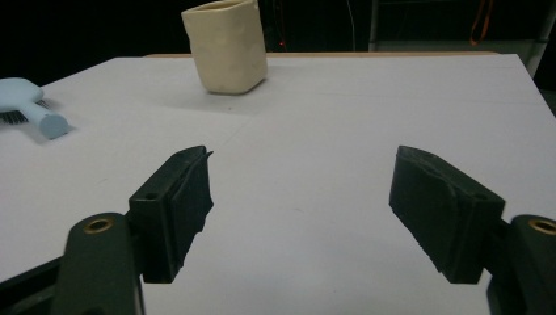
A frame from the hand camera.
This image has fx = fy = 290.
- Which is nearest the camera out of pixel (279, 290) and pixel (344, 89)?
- pixel (279, 290)
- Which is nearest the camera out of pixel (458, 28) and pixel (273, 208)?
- pixel (273, 208)
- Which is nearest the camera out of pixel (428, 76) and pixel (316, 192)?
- pixel (316, 192)
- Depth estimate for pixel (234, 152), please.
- 27.2 cm
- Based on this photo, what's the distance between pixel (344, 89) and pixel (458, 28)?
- 146.5 cm
